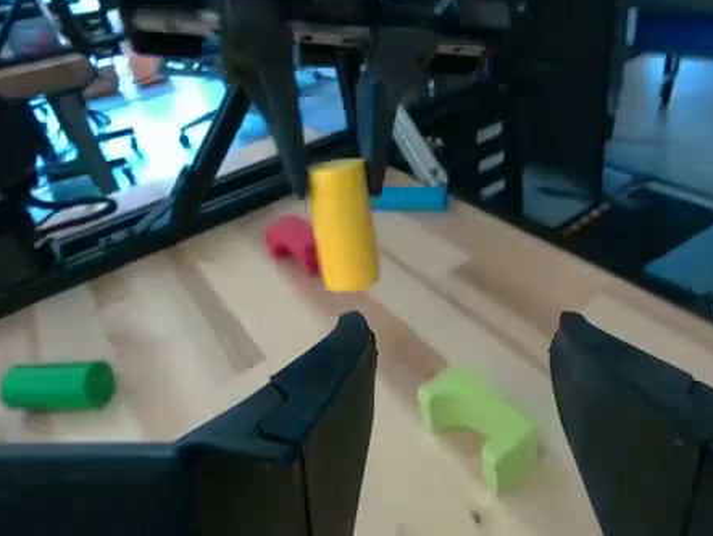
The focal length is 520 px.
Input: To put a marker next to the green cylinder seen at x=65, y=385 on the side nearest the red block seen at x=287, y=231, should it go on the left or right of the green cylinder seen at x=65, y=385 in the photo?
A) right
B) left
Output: A)
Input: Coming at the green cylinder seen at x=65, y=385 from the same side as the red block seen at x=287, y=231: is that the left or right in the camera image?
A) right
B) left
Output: A)
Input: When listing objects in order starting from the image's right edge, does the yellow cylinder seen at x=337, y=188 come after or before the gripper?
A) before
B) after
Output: B)
